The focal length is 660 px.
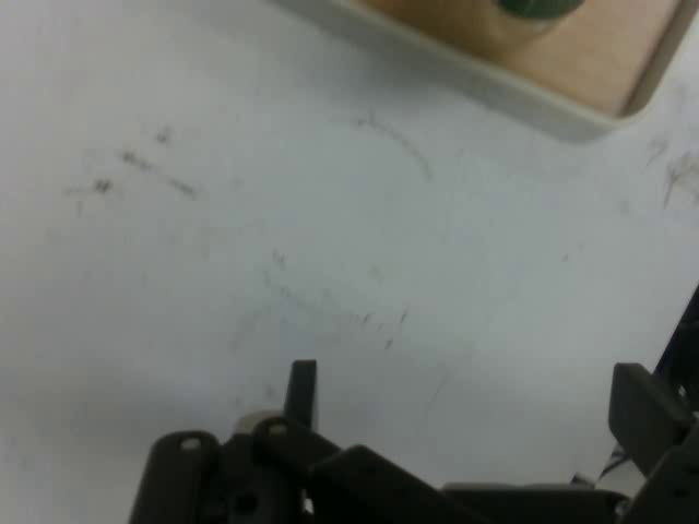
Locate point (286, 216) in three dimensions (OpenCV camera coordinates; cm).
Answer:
(-3.6, -2.5, 37.5)

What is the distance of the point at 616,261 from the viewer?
1.215ft

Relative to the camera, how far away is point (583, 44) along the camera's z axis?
1.164 feet

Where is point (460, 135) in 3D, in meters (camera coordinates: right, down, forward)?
(0.061, -0.069, 0.365)

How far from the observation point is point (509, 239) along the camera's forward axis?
0.371m

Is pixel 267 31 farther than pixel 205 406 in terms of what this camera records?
No

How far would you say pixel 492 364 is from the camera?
381 mm

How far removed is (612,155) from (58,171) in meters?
0.309

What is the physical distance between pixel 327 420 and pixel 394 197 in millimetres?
137

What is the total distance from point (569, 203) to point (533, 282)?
0.157 feet

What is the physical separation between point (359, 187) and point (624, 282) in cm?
15.7

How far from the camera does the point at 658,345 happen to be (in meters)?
0.376

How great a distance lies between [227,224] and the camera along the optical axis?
378mm

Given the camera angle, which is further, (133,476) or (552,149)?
(133,476)

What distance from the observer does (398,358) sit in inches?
15.07

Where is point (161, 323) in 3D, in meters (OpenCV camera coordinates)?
(-0.110, 0.037, 0.387)

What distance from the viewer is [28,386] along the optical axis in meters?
0.395

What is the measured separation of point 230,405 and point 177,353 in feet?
0.145

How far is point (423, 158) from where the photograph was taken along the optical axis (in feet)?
1.206

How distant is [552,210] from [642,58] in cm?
9.2
